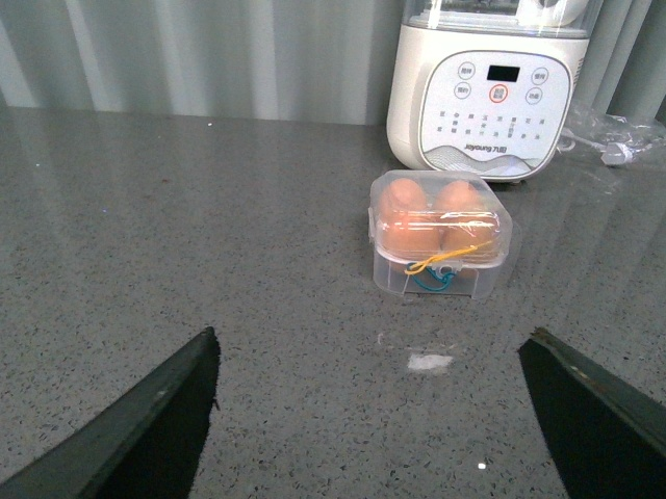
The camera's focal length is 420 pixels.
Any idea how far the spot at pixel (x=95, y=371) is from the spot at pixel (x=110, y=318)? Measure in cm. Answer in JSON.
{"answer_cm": 4.9}

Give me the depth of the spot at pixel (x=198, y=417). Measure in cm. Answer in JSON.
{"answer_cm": 8.7}

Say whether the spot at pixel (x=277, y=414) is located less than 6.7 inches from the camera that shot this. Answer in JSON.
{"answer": false}

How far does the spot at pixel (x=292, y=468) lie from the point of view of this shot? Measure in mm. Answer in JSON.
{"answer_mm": 203}

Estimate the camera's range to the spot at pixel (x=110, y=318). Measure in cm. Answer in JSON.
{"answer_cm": 28.8}

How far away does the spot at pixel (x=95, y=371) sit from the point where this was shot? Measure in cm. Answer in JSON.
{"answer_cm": 24.8}

